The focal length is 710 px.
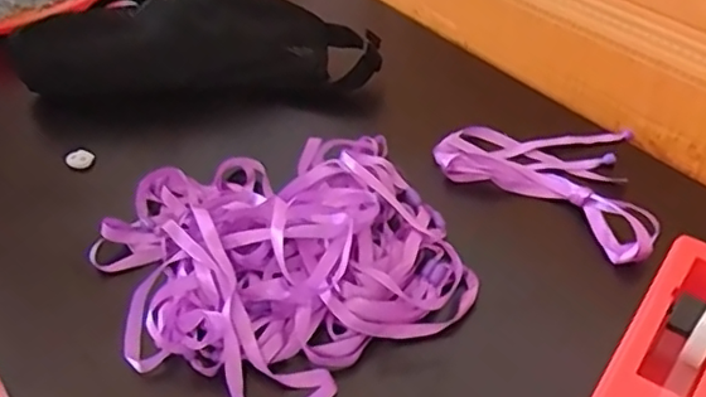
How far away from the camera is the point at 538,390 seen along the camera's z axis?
0.45m

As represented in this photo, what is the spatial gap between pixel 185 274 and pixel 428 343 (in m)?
0.17

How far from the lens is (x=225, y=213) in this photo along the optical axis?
1.747 feet

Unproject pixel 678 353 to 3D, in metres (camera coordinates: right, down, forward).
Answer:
(0.176, 0.084, 0.384)

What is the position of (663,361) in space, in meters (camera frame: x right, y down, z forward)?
(0.167, 0.088, 0.384)

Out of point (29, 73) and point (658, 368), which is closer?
point (658, 368)

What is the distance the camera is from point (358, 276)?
486 mm

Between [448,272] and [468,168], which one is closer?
[448,272]

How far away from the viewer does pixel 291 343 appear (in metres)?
0.47

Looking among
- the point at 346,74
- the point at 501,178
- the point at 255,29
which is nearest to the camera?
the point at 501,178

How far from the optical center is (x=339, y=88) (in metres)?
0.67

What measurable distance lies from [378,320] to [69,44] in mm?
444

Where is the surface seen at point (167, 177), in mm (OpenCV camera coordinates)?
(-153, -18, 582)

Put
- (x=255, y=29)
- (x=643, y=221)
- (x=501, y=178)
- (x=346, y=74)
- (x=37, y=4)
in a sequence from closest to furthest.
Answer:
(x=643, y=221)
(x=501, y=178)
(x=346, y=74)
(x=255, y=29)
(x=37, y=4)

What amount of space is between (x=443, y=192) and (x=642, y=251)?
0.539 ft

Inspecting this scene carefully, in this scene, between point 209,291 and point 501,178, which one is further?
point 501,178

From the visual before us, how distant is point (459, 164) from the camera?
1.903 ft

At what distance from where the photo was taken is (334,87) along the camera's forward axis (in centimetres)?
66.9

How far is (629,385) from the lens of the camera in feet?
1.25

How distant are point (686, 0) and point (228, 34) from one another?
0.42m

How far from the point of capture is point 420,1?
2.573ft

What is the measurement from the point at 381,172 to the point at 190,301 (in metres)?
0.18

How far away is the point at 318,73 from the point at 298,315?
281 millimetres
